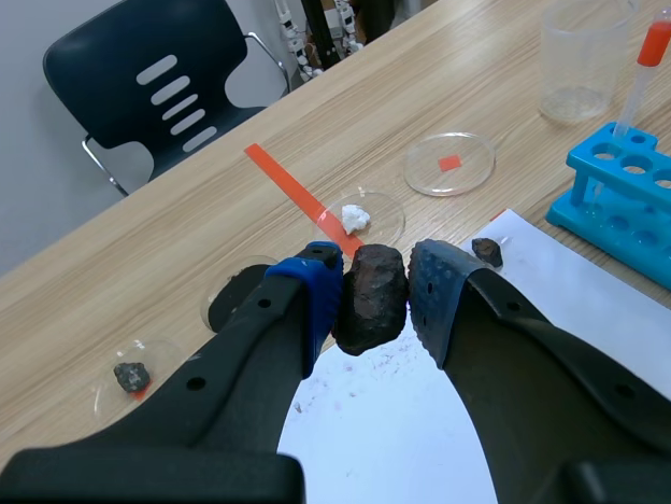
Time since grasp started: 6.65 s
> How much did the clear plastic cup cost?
I can't tell from the photo.
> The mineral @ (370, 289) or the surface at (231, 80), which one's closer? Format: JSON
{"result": "mineral @ (370, 289)"}
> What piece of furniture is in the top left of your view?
A chair.
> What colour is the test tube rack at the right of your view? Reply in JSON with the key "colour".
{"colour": "blue"}
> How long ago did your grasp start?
6.65 s ago.
